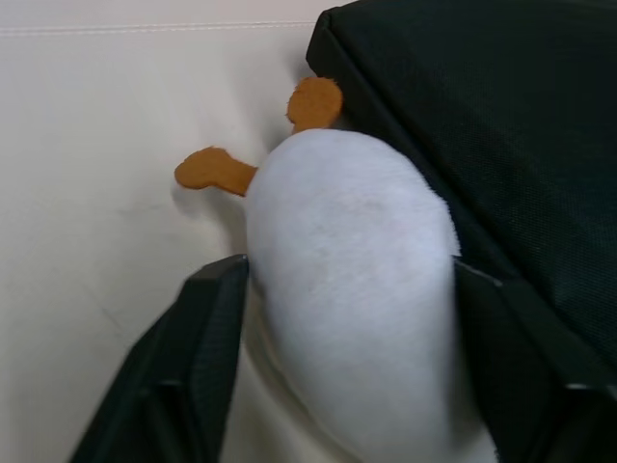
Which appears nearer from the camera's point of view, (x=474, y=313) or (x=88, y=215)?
(x=474, y=313)

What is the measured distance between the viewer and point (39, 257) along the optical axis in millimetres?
113

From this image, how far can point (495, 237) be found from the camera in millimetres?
101

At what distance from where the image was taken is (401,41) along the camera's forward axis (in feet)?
0.488

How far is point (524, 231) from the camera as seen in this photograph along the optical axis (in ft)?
0.322

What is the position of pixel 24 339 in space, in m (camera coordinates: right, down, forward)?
(-0.074, 0.028, 0.098)

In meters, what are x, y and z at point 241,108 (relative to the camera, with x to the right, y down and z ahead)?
(-0.029, -0.054, 0.168)

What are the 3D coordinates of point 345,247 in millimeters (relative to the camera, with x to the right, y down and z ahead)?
(8, 4, 85)

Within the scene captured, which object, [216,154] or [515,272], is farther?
[216,154]

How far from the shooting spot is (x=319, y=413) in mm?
85

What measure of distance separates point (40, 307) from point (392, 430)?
9.7 centimetres

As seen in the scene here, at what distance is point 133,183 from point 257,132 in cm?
5.3

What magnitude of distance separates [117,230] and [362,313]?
87mm

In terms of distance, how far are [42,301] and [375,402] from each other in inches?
3.69

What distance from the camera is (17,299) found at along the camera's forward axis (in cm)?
10.5

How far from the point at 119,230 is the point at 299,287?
0.235 feet

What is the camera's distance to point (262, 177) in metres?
0.108

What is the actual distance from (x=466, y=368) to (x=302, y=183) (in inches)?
2.25

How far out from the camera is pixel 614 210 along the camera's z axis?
98mm

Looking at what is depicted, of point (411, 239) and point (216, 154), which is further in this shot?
point (216, 154)

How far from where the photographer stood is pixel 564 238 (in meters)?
0.094
